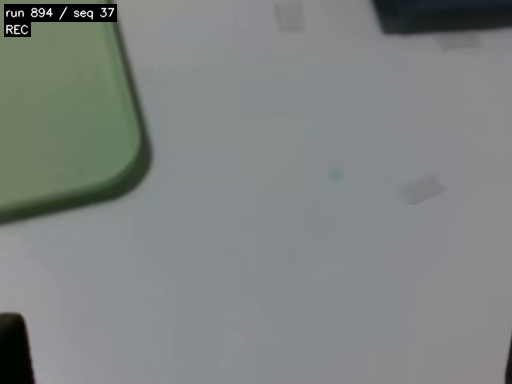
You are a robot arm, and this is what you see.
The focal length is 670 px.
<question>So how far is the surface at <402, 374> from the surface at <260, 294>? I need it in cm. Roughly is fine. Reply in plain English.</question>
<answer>Around 8 centimetres.</answer>
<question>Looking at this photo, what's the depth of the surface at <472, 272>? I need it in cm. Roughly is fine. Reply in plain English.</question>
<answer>I'd say 39 centimetres.</answer>
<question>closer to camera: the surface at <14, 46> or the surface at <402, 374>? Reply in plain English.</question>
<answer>The surface at <402, 374>, by the look of it.</answer>
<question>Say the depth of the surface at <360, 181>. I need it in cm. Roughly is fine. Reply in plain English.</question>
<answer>Roughly 41 centimetres.</answer>
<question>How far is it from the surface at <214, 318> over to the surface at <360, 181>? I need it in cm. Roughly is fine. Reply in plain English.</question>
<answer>Straight line: 12 centimetres.</answer>
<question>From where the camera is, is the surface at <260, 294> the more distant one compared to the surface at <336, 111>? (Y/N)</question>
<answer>N</answer>
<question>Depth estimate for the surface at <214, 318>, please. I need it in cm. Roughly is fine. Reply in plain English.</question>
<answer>Somewhere near 36 centimetres.</answer>
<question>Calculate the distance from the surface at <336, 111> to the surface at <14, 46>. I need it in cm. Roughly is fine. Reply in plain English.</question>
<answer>They're about 21 centimetres apart.</answer>
